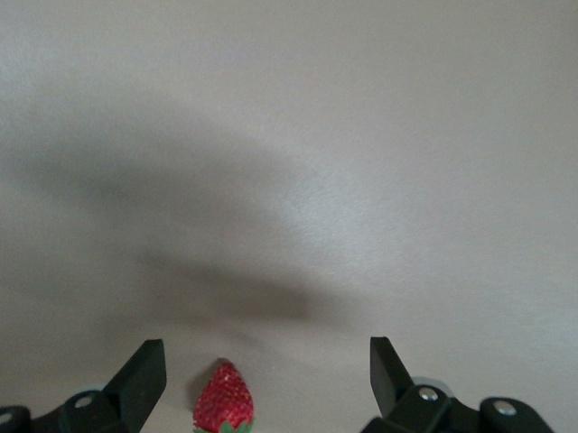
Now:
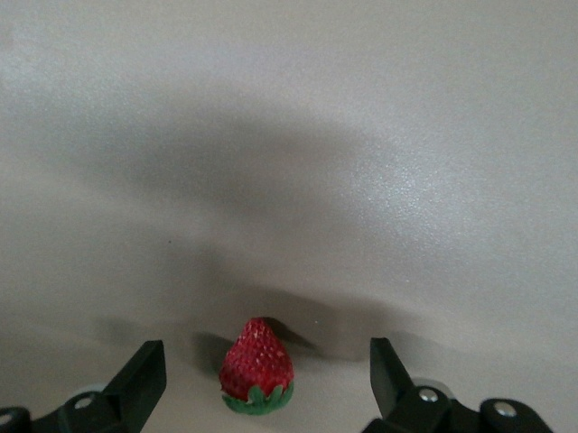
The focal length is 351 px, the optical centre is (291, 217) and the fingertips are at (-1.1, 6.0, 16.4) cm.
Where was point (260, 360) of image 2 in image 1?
[229, 399]
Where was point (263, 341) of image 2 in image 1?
[231, 383]
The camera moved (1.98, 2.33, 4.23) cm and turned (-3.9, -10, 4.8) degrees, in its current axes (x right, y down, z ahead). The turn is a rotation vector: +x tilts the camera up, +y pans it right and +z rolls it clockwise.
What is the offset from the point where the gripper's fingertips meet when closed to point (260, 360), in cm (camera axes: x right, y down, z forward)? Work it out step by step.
Match in image 1: (229, 399)
Lens distortion: small
Corrected for the turn = (229, 399) rotated by (3.9, 10, -4.8) degrees = (306, 370)
Shift in x = 306 - 260 = 46 px
Pixels from centre = 306 - 291 = 15 px
Depth = (focal length · move right - pixels from centre · move ahead) / shift = (351 · 1.98 - 15 · 4.23) / 46 = (694.98 - 63.45) / 46 = 631.53 / 46 = 13.7 cm
Right of the camera = (x - centre x) · depth / focal length = (260 - 291) · 13.7 / 351 = -1.2 cm
Down from the camera = (y - centre y) · depth / focal length = (360 - 217) · 13.7 / 351 = 5.6 cm
From the fingertips = (right, down, depth) - fingertips = (-1.2, 5.6, 13.7) - (-1.1, 6.0, 16.4) = (-0.1, -0.4, -2.7) cm
Between the fingers? maybe
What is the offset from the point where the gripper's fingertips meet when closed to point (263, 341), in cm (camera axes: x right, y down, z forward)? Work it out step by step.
Match in image 1: (231, 383)
Lens distortion: small
Corrected for the turn = (231, 383) rotated by (3.9, 10, -4.8) degrees = (306, 355)
Shift in x = 306 - 263 = 43 px
Pixels from centre = 306 - 291 = 15 px
Depth = (focal length · move right - pixels from centre · move ahead) / shift = (351 · 1.98 - 15 · 4.23) / 43 = (694.98 - 63.45) / 43 = 631.53 / 43 = 14.7 cm
Right of the camera = (x - centre x) · depth / focal length = (263 - 291) · 14.7 / 351 = -1.2 cm
Down from the camera = (y - centre y) · depth / focal length = (341 - 217) · 14.7 / 351 = 5.2 cm
From the fingertips = (right, down, depth) - fingertips = (-1.2, 5.2, 14.7) - (-1.1, 6.0, 16.4) = (-0.1, -0.8, -1.7) cm
Between the fingers? yes
